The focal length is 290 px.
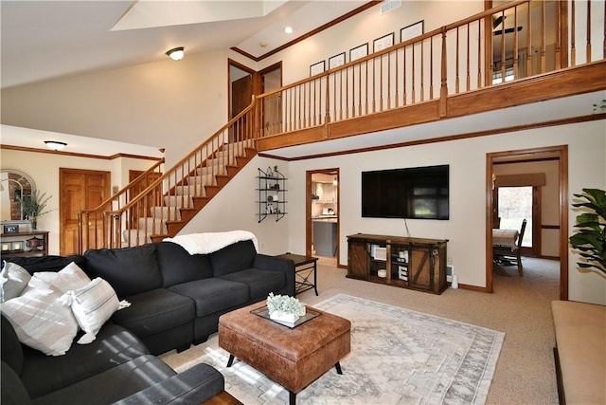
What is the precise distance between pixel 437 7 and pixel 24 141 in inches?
292

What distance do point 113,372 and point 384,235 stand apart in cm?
458

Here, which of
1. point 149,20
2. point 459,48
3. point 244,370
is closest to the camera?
point 244,370

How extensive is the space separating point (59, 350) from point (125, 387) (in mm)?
621

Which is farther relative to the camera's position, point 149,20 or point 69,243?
point 69,243

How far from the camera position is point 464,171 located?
14.9 feet

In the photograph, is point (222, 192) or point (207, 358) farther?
point (222, 192)

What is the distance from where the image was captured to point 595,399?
4.44 feet

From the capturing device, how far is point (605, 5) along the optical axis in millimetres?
2764

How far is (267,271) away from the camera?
358cm

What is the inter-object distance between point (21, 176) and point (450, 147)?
7.89m

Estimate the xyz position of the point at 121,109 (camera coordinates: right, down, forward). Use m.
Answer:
(-3.03, -1.55, 4.77)

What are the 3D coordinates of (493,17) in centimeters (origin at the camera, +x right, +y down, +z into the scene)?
(314, -304, 470)

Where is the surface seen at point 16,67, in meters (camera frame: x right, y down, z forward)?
(-2.97, -1.40, 2.96)

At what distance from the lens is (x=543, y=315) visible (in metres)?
3.41

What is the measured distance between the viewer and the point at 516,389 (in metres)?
2.06

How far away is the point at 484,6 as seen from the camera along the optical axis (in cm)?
438

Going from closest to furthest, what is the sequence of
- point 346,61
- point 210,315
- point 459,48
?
point 210,315, point 459,48, point 346,61

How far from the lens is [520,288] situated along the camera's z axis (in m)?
4.47

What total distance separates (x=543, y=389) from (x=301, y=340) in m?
1.80

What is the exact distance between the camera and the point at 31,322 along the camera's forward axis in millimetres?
1616

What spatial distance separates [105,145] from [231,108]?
3384 mm

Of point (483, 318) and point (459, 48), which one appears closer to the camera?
point (483, 318)
